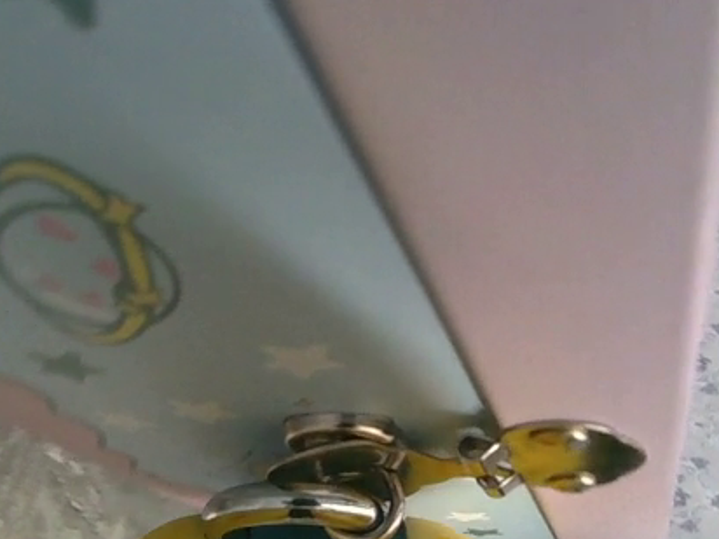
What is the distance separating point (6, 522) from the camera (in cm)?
12.0

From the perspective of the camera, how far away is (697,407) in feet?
1.986

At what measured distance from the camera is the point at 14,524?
121 millimetres

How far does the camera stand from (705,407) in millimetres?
603

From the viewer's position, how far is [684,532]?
582mm
